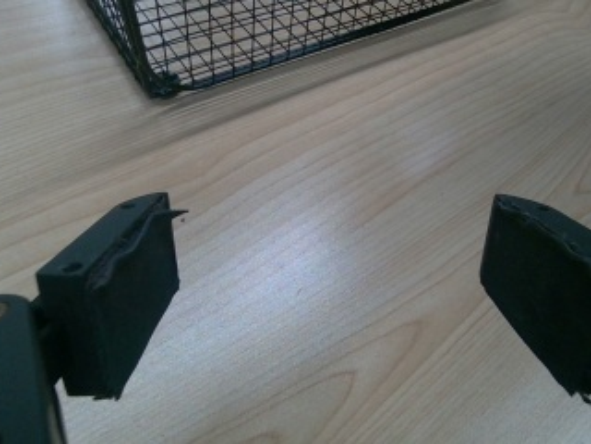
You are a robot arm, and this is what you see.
Estimate the camera's range to the spot at pixel (157, 161).
Answer:
21.3cm.
Depth of the spot at pixel (346, 37) from the viewer?
Answer:
28.0cm.
Which would the camera see as farther away: the spot at pixel (497, 265) or the spot at pixel (495, 19)?
Answer:
The spot at pixel (495, 19).
Which of the spot at pixel (36, 95) and the spot at pixel (501, 248) is the camera farther from?
Answer:
The spot at pixel (36, 95).
I'd like the distance from the camera to the spot at pixel (36, 350).
Answer:
6.1cm.
I need the actual distance from the spot at pixel (36, 95) to the spot at pixel (501, 248), not the on-screen one.
Answer:
24.8cm.
